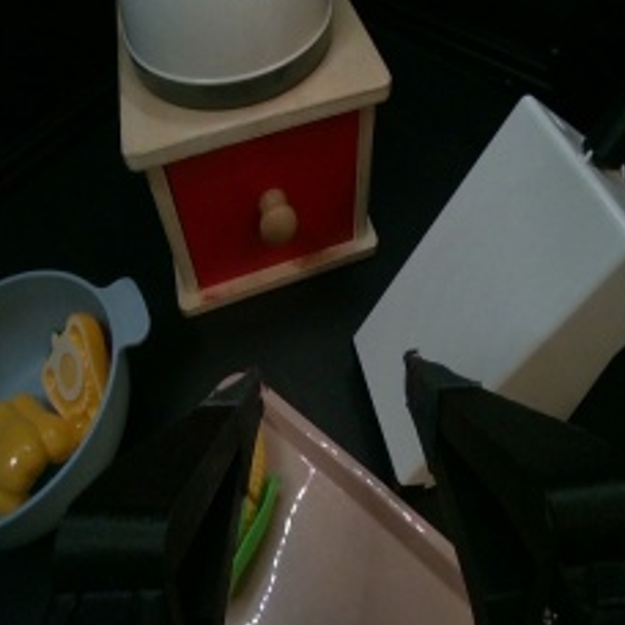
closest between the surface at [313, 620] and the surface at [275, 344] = surface at [313, 620]
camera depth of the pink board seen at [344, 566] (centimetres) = 22.4
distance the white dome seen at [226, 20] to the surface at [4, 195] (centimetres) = 27.3
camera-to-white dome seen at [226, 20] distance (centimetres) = 21.0
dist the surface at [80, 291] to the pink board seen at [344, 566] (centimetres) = 18.9
